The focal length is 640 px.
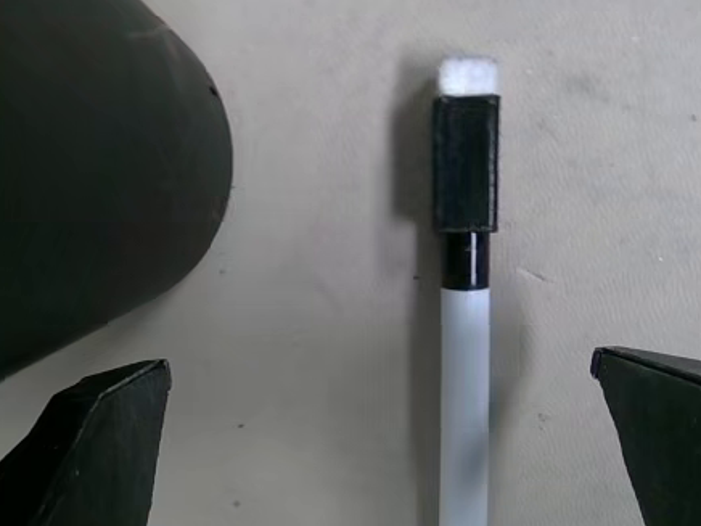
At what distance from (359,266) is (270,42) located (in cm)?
4.5

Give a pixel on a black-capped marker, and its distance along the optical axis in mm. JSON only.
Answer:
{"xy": [462, 398], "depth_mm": 119}

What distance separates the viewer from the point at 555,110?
0.119 metres

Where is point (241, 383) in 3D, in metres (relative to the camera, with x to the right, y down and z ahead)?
(-0.023, 0.025, 0.131)

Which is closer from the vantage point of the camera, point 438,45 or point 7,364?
point 7,364

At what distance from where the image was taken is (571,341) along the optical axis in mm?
125

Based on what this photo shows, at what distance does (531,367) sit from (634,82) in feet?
0.183

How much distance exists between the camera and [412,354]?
0.127 meters

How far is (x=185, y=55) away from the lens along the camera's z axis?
0.109 m

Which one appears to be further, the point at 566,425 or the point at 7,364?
the point at 566,425

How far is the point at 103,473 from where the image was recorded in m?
0.074

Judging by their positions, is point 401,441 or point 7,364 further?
point 401,441

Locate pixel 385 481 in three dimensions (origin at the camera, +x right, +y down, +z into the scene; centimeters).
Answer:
(0.7, 4.6, 13.2)

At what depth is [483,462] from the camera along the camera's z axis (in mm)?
121

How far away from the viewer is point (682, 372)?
83mm

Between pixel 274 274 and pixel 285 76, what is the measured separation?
3.8 cm

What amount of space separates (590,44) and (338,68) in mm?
45

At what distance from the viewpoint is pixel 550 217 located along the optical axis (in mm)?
122
